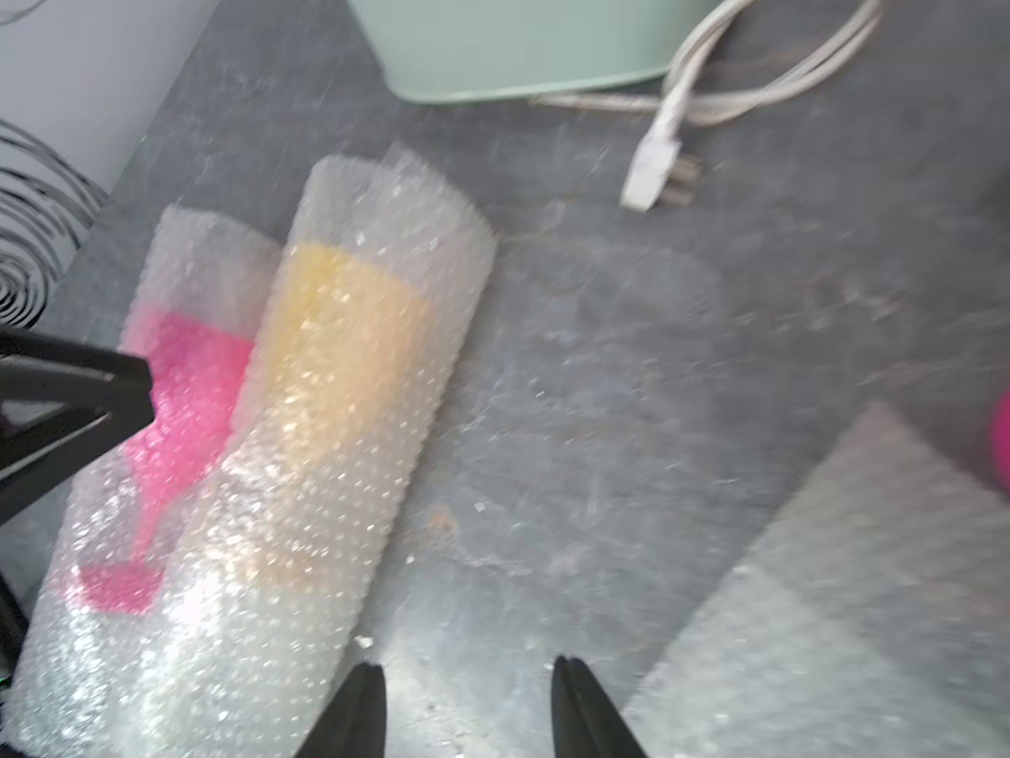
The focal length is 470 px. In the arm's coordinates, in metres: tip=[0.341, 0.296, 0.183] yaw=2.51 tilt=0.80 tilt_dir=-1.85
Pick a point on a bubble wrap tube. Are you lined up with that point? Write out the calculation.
Bubble wrap tube: at (212, 706)
Spot straight below the gripper: (575, 608)
Offset right in the image: about -0.170 m
Offset up in the image: about -0.045 m
Image right, in the arm's axes = (cos(yaw), sin(yaw)) = (cos(2.51), sin(2.51)) = (-0.807, 0.590)
Image up, in the arm's axes = (-sin(yaw), cos(yaw)) = (-0.590, -0.807)
Move = offset right * image right + offset up * image up = -0.170 * (-0.807, 0.590) + (-0.045) * (-0.590, -0.807) = (0.164, -0.064) m
Goal = tip + move = (0.341, 0.296) + (0.164, -0.064) = (0.505, 0.232) m
Distance to move = sqrt(0.164^2 + (-0.064)^2) = 0.176 m
Lined up (within 0.02 m)? 0.176 >= 0.02, so no
